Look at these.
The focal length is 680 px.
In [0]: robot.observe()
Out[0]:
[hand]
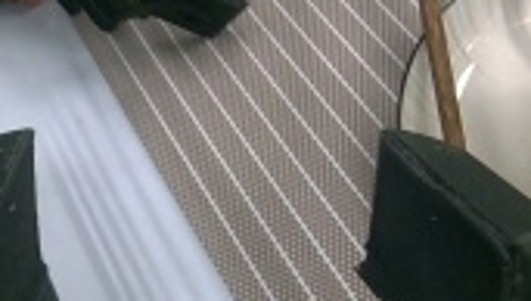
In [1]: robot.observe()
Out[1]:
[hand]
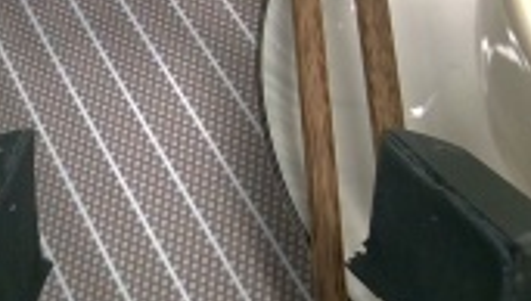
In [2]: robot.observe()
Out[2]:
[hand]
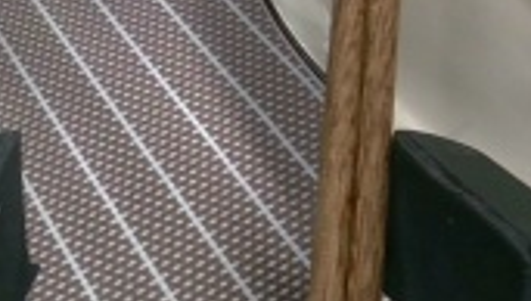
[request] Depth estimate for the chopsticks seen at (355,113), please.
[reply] 99 millimeters.
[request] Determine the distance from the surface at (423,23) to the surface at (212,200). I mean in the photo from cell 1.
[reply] 72 millimeters.
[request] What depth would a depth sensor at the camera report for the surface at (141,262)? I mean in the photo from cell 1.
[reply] 167 millimeters.
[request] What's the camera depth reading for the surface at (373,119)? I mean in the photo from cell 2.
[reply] 98 millimeters.
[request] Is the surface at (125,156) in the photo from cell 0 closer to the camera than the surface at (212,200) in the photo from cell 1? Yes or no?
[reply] No.
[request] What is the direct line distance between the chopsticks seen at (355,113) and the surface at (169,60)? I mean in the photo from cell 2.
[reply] 70 millimeters.
